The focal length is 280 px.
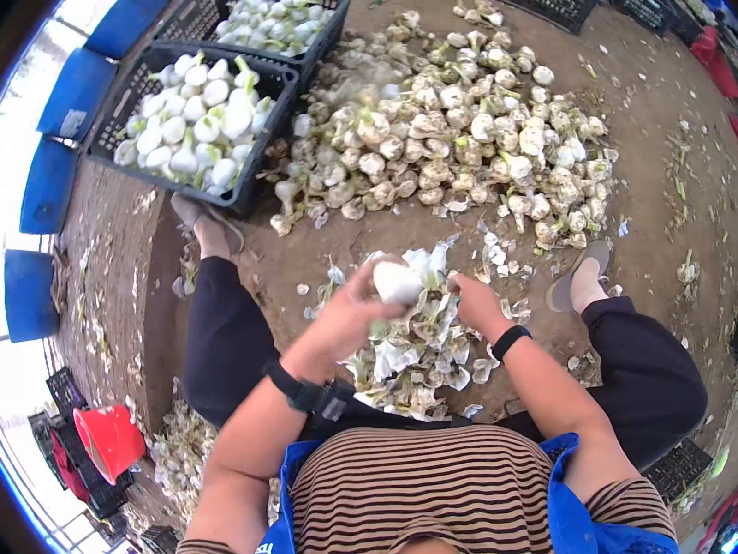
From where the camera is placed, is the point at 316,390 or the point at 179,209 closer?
the point at 316,390

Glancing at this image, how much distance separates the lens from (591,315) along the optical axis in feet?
1.324

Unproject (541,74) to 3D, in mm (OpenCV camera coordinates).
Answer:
(441, -545, 499)

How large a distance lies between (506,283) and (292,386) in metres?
0.503

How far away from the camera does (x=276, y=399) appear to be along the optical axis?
11.04 inches

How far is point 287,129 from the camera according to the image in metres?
0.551

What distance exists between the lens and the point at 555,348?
56.2cm

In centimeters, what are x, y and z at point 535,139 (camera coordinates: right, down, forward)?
(29.7, -25.3, 40.3)

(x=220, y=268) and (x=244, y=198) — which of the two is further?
(x=244, y=198)

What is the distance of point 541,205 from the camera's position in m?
0.516

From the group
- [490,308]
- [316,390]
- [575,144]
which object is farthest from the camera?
[575,144]

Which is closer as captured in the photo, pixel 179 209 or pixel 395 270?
pixel 395 270

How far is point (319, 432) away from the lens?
32.9 cm

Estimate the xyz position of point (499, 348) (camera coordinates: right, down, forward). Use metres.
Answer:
(0.182, 0.101, 0.359)

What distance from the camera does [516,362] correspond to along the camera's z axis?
325 millimetres

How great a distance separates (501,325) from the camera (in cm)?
36.7

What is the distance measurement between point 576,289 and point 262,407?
60.8 centimetres

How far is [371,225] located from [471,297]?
0.288m

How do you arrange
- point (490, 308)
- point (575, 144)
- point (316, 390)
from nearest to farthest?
point (316, 390) < point (490, 308) < point (575, 144)

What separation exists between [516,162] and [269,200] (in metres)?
0.551

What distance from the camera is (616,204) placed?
524mm

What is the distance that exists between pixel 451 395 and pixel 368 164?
1.758 feet

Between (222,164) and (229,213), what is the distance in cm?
21.7
